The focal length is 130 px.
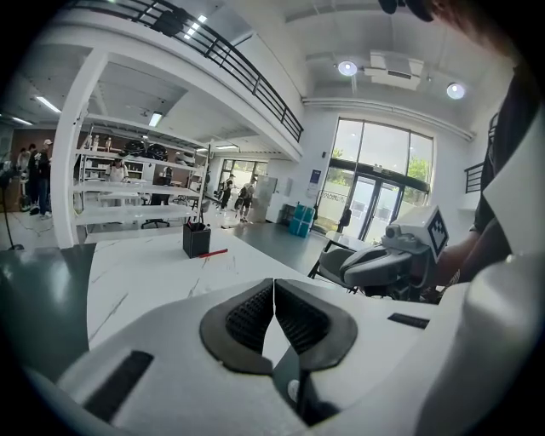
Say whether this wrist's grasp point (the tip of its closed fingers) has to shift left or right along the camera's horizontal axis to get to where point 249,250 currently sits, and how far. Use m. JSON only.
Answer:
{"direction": "left", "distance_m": 0.125}

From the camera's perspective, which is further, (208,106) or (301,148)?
(301,148)

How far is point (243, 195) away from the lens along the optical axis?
5.00 m

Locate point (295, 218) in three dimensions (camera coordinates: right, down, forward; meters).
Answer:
(0.672, 0.057, 3.747)

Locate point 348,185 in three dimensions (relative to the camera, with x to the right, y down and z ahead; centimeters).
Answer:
(257.8, -105.7, 391.3)

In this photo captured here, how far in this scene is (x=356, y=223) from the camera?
3.85 m

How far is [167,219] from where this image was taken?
2697 millimetres

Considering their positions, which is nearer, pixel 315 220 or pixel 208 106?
pixel 208 106

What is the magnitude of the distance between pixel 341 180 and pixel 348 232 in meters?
1.82

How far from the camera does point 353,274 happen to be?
0.15m

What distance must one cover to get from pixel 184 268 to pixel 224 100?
2532 mm

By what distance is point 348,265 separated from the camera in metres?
0.17

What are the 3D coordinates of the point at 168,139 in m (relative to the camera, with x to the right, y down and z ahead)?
(-1.742, -1.297, 1.614)

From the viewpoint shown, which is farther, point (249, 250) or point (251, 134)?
point (251, 134)

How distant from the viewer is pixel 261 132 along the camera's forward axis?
273.6 centimetres

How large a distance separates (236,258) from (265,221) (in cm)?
414.2

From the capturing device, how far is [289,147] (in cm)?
373.5

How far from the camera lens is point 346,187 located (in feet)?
12.96

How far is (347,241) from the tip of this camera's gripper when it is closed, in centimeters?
163.5

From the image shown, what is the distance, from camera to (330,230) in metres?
4.21

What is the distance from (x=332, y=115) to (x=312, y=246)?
15.301ft

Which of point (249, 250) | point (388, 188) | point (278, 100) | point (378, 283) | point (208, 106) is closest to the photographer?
point (378, 283)

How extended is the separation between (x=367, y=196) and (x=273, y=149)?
3.67 meters

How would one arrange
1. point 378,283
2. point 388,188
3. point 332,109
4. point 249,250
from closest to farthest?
point 378,283 < point 249,250 < point 388,188 < point 332,109

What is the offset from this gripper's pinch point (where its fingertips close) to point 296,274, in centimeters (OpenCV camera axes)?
(10.0, 20.4, 42.4)

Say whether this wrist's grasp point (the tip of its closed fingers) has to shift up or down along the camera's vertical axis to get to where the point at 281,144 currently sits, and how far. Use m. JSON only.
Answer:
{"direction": "up", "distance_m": 2.107}

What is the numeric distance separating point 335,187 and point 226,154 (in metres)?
5.01
